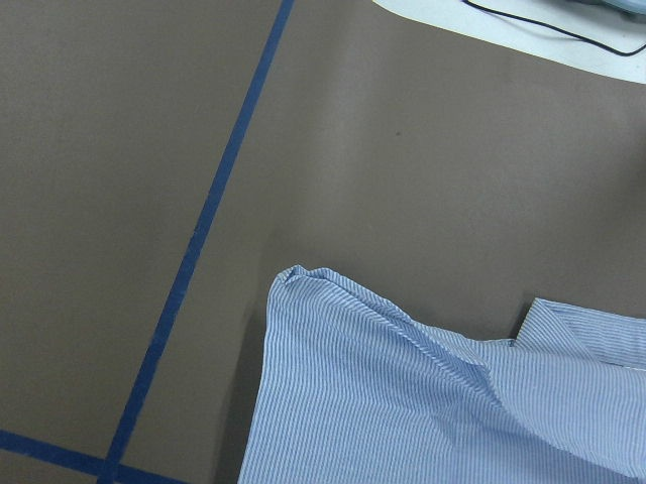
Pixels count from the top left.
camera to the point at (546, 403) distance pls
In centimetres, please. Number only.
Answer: 31.5
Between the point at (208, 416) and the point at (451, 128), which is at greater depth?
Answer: point at (451, 128)
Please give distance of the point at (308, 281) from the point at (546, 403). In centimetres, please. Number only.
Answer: 18.0
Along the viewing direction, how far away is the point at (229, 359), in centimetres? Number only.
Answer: 30.8
